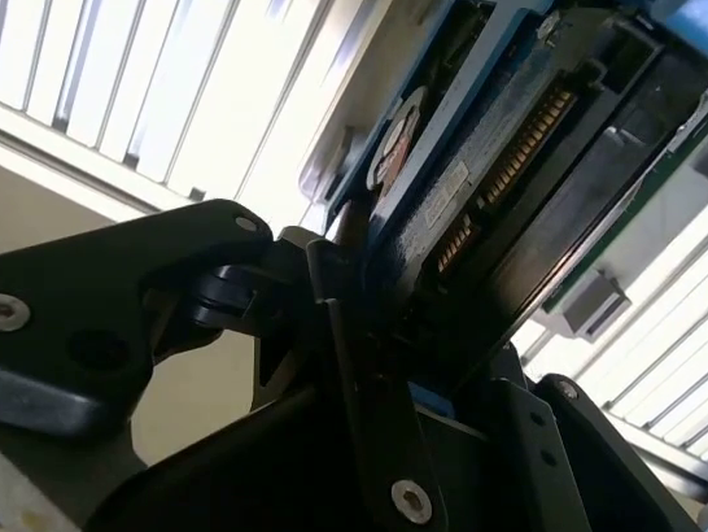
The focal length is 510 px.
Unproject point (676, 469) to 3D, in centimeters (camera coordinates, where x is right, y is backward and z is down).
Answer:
(26.0, -39.2, 16.4)

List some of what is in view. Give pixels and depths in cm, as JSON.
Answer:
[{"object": "disk", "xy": [480, 187], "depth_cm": 10.0}]

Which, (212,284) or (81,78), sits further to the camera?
(81,78)

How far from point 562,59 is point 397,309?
0.058 m

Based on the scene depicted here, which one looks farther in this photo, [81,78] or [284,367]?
[81,78]

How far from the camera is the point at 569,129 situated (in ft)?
0.294

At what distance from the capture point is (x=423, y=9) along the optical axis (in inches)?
9.76

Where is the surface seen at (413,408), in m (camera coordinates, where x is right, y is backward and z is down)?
(0.009, -0.079, 0.022)

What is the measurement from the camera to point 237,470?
0.064 metres

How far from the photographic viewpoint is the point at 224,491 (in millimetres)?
61

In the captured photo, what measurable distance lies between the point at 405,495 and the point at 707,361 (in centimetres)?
36.8

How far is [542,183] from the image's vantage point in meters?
0.093

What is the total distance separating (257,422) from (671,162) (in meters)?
0.255

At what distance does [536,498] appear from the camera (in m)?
0.071

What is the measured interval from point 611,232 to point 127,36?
270 millimetres

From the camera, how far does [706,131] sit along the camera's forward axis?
0.236 m

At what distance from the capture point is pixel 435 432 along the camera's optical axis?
87 millimetres

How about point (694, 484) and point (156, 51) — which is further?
point (694, 484)
